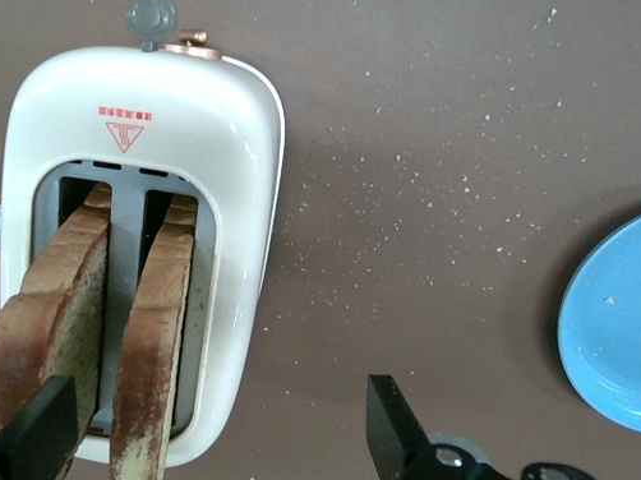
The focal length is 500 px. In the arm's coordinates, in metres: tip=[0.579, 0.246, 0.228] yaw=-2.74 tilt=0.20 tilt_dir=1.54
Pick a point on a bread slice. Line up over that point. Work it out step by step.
Bread slice: pixel (152, 340)
Spot straight below the gripper: (246, 286)
Error right in the image: about -0.026 m
Error up in the image: about 0.011 m (measured in the arm's xy plane; from this camera angle, the point appears below the landing spot)
Image right, in the arm's axes = (cos(yaw), sin(yaw)) = (cos(-2.74), sin(-2.74)) = (-0.920, -0.391)
Image up, in the arm's axes = (-sin(yaw), cos(yaw)) = (0.391, -0.920)
Move = error right * image right + error up * image up = -0.026 * (-0.920, -0.391) + 0.011 * (0.391, -0.920) = (0.028, 0.000) m
Goal = tip + move = (0.579, 0.246) + (0.028, 0.000) = (0.607, 0.246) m
Distance to move = sqrt(0.028^2 + 0.000^2) = 0.028 m
Lined up before moving (within 0.02 m)? 0.028 >= 0.02, so no
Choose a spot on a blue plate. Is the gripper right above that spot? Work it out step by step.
Blue plate: pixel (609, 314)
Spot straight below the gripper: (246, 286)
Error right in the image: about 0.271 m
Error up in the image: about -0.093 m
Image right, in the arm's axes = (cos(yaw), sin(yaw)) = (cos(-2.74), sin(-2.74)) = (-0.920, -0.391)
Image up, in the arm's axes = (-sin(yaw), cos(yaw)) = (0.391, -0.920)
Move = error right * image right + error up * image up = 0.271 * (-0.920, -0.391) + (-0.093) * (0.391, -0.920) = (-0.286, -0.020) m
Goal = tip + move = (0.579, 0.246) + (-0.286, -0.020) = (0.293, 0.226) m
Distance to move = sqrt((-0.286)^2 + (-0.020)^2) = 0.287 m
Lined up (within 0.02 m)? 0.287 >= 0.02, so no
